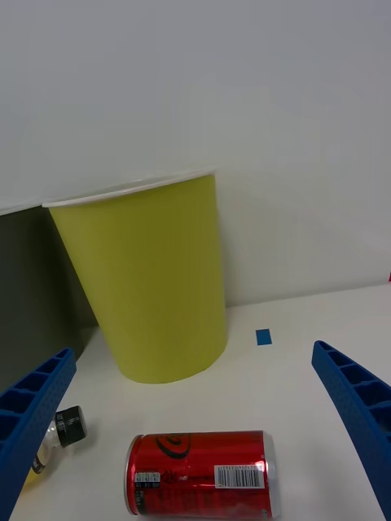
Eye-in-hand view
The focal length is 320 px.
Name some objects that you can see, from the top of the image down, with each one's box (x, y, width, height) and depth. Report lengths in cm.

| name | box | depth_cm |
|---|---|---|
| yellow trash bin | [43, 170, 183, 213] | 31.9 |
| dark gray trash bin | [0, 206, 84, 186] | 40.2 |
| blue square sticker | [256, 329, 16, 17] | 43.7 |
| bottle with black cap | [24, 405, 63, 82] | 28.8 |
| red soda can | [125, 431, 155, 88] | 21.2 |

